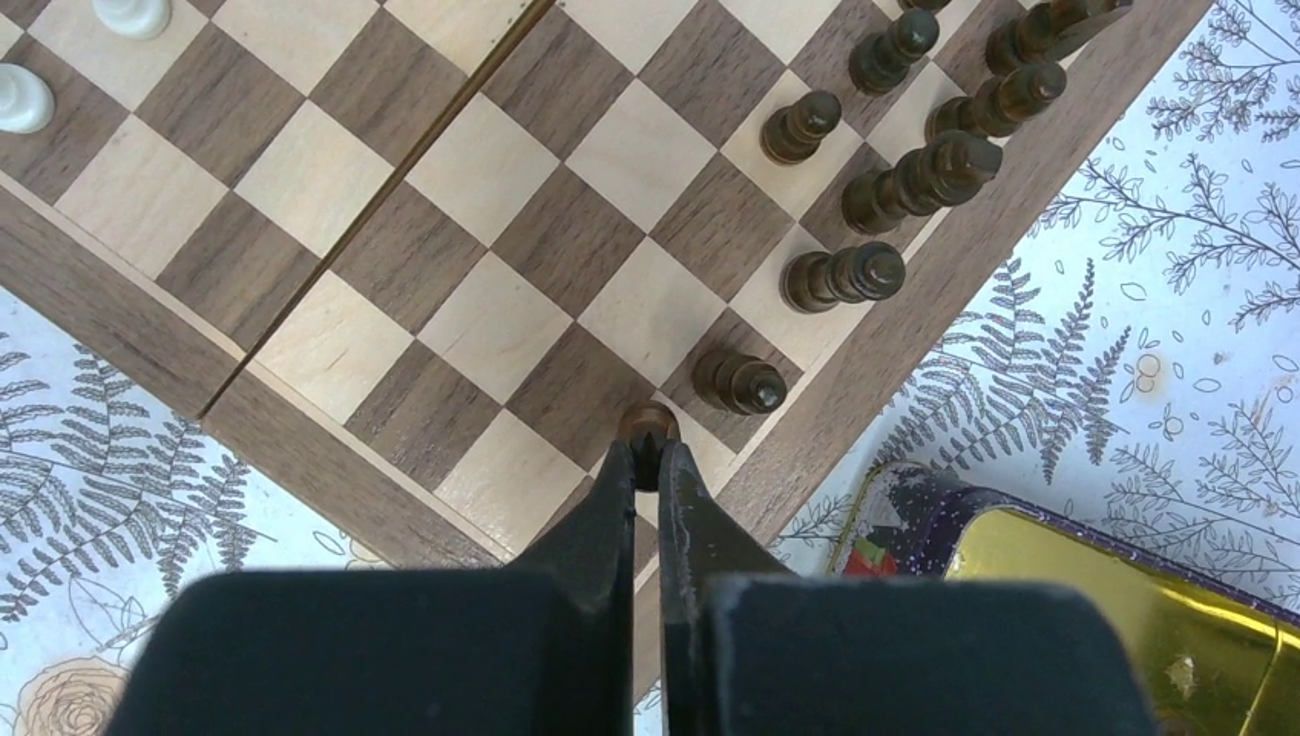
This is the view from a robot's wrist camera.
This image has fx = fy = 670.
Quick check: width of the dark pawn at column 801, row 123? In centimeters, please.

1.3 cm

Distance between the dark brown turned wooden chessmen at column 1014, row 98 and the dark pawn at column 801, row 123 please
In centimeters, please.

5.0 cm

